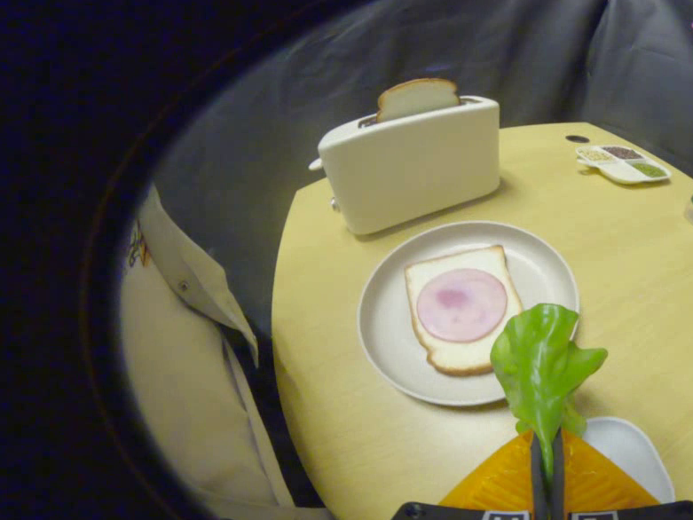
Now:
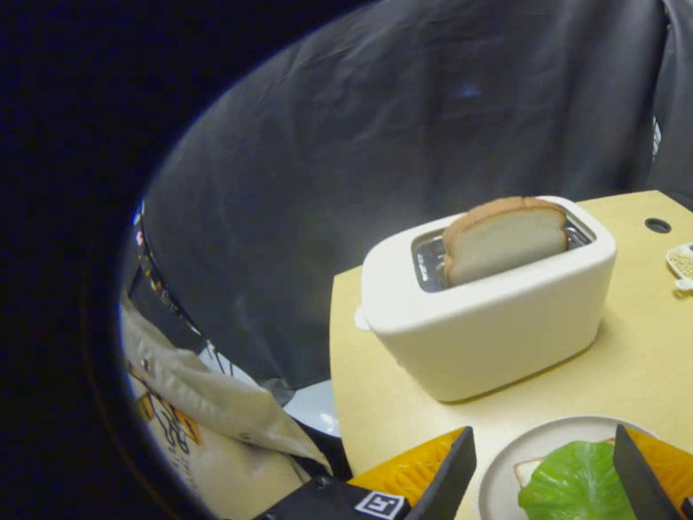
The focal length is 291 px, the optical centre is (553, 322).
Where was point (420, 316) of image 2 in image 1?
[356, 136]
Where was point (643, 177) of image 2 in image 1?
[575, 116]
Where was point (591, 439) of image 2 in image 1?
[478, 247]
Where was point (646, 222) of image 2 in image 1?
[567, 137]
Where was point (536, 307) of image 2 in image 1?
[431, 134]
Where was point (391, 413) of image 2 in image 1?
[323, 259]
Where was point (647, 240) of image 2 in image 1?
[564, 146]
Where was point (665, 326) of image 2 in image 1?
[566, 191]
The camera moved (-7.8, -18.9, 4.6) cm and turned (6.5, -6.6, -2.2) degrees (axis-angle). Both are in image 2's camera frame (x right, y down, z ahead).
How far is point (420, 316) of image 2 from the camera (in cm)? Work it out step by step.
Same point in image 1: (356, 136)
Lens distortion: too large to triangulate
Estimated depth ≈ 17.2 cm
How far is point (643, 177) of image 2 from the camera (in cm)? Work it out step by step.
Same point in image 1: (575, 116)
Lens distortion: too large to triangulate
Estimated depth ≈ 72.1 cm
